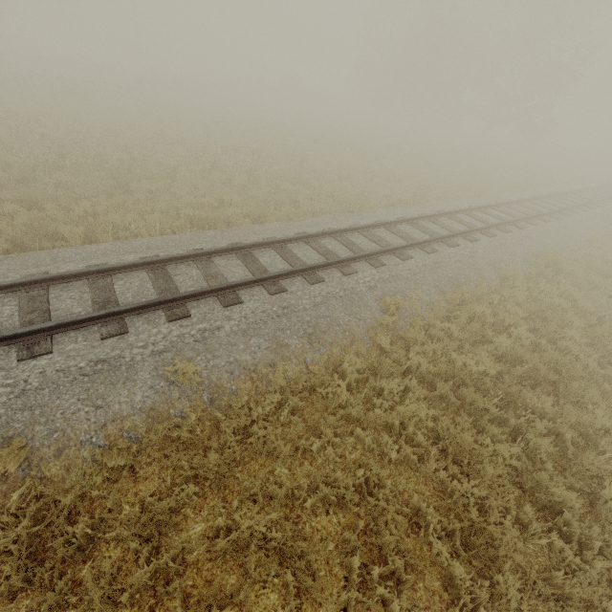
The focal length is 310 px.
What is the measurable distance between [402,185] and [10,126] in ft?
64.1

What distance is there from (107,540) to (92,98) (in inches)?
1311

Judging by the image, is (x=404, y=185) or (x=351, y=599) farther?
(x=404, y=185)

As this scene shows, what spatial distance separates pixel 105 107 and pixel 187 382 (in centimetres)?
2810

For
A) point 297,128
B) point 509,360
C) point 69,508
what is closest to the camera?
point 69,508

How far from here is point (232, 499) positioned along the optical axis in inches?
166

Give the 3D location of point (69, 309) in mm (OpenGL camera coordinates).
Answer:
(-4375, -62, -5656)

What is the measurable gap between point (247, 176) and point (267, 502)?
1358cm

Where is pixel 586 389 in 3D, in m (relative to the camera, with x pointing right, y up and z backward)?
(5.80, -1.73, -6.32)

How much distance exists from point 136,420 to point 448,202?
1576 cm

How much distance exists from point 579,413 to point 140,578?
24.2 ft

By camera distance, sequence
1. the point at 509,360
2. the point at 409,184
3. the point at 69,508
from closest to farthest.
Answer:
1. the point at 69,508
2. the point at 509,360
3. the point at 409,184

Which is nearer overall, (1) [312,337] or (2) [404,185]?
(1) [312,337]

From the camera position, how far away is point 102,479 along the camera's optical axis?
4.05 meters

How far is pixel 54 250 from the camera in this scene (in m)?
7.42

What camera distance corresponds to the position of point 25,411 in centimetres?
422

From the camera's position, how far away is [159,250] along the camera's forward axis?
25.9 feet

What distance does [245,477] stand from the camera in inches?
175

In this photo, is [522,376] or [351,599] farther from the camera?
[522,376]

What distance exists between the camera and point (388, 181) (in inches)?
687

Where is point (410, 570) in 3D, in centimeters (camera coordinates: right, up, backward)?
(132, -333, -385)

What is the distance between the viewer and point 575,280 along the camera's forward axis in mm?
10008
